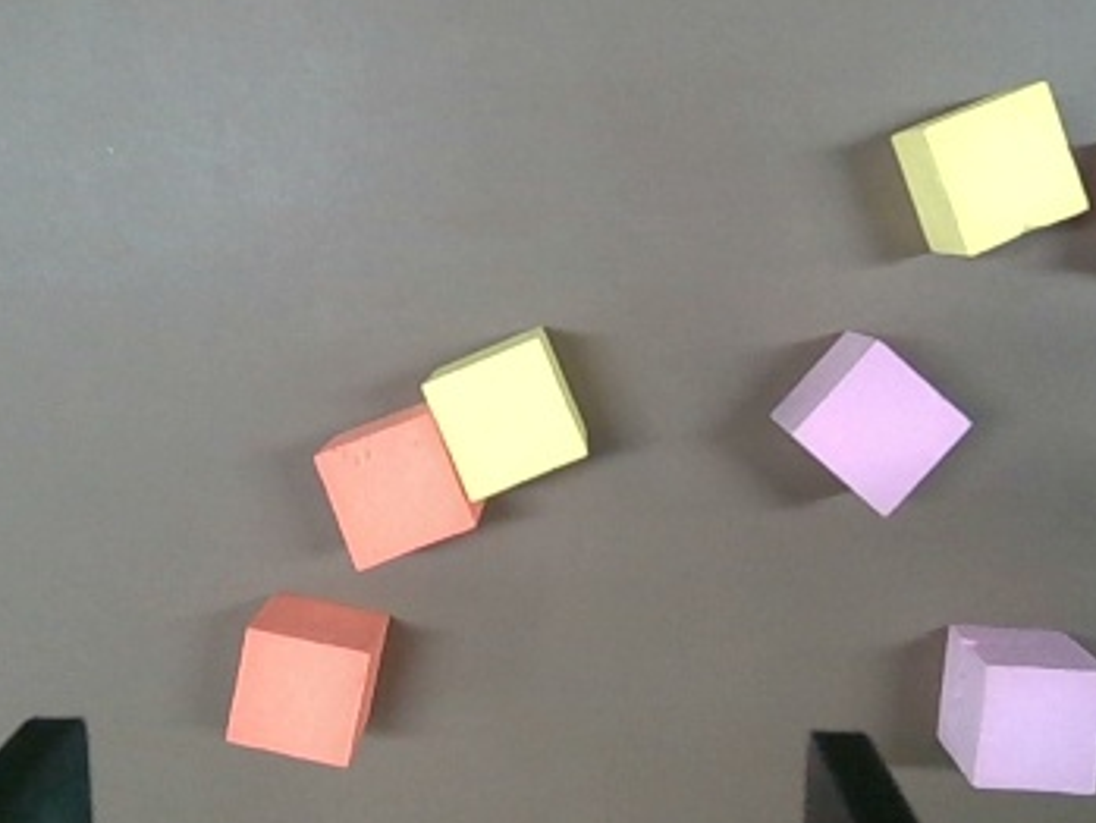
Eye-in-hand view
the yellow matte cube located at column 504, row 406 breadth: 6.3 centimetres
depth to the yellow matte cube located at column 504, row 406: 56.7 centimetres
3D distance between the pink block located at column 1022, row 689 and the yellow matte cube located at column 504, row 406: 28.0 centimetres
